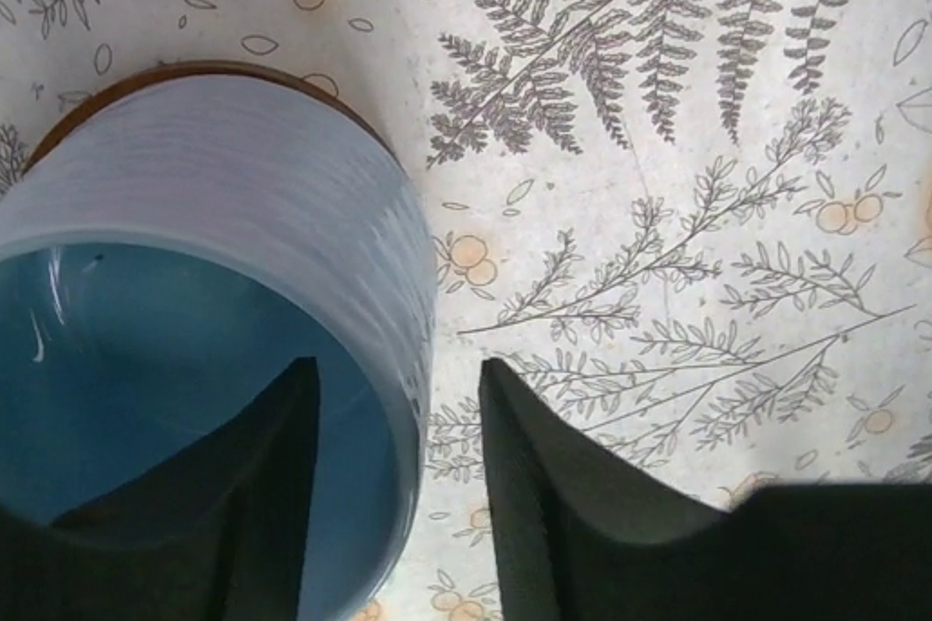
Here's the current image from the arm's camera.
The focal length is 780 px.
(1) Is 6 centimetres forward too far, in the sense that the gripper's fingertips would go past the brown saucer at 189,69?
Solution: nope
(2) In this photo, is the light-blue cup on the left or the right side of the gripper?
Solution: left
(3) Relative to the photo, should the brown saucer at 189,69 be pushed down or up so it arrives at the light-blue cup?
Solution: down
(4) does moving the brown saucer at 189,69 to the light-blue cup mean bringing it closer to the camera or farther from the camera?
Solution: closer
(5) Quick question: does the brown saucer at 189,69 need to move left to line up with the motionless gripper?
Solution: nope
